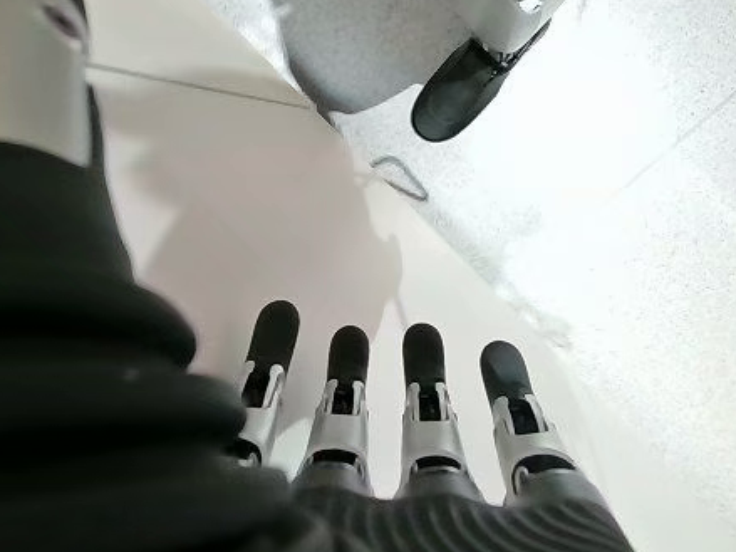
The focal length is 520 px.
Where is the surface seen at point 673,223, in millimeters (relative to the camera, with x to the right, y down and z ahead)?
(328, -57, 572)

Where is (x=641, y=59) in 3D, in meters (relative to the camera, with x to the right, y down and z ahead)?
(0.281, -0.223, 0.535)

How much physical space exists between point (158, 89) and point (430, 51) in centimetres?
39.8

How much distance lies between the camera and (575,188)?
1.889 feet

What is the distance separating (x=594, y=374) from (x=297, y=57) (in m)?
0.49

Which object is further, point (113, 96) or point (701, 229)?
point (701, 229)

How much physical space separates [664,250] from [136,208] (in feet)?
1.89

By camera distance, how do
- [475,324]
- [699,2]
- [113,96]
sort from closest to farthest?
[113,96] < [475,324] < [699,2]

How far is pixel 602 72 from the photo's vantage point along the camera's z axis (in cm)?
54.4

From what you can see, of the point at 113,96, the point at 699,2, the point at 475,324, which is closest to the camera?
the point at 113,96

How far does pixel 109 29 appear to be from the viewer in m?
0.24

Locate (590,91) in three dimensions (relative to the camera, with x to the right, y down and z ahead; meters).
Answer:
(0.236, -0.196, 0.550)

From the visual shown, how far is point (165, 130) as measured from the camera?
0.21m

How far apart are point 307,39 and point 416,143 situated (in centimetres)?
16.8

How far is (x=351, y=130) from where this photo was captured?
1.942 feet

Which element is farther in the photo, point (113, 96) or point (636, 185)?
point (636, 185)

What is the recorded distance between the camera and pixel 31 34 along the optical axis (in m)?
0.07

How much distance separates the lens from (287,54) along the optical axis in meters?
0.58

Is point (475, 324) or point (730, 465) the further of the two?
point (730, 465)

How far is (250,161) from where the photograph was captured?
0.866ft

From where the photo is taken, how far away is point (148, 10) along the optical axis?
12.33 inches

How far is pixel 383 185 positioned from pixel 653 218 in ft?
1.01

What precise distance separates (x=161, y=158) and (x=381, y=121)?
1.395 ft
